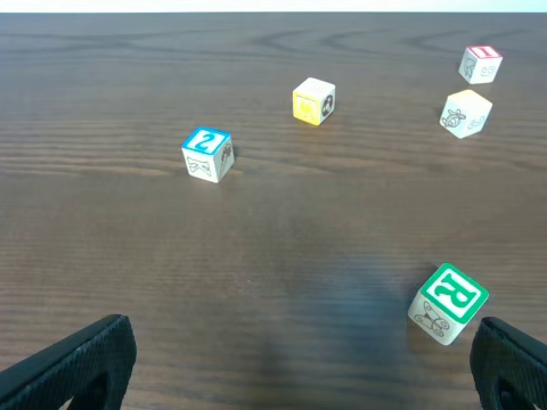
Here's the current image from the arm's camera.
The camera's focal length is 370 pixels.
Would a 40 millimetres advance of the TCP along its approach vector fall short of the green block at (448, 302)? yes
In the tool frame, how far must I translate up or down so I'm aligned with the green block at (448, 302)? Move the gripper 6 centimetres down.
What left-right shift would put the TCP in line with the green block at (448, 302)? It comes to 8 centimetres right.
